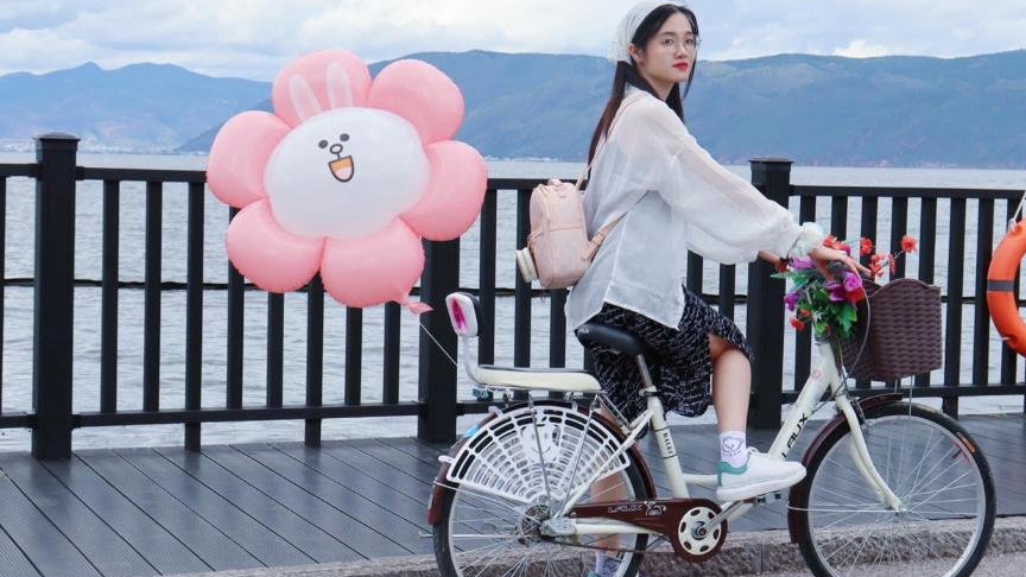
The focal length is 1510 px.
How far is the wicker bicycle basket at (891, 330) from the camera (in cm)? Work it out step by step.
Edge pixels: (892, 280), (891, 383)
Actual span ~ 28.5 cm
Apparent span = sqrt((892 - 891)**2 + (383 - 280)**2) = 103 px
Depth = focal length * actual span / apparent span = 1510 * 28.5 / 103 = 417.8 cm
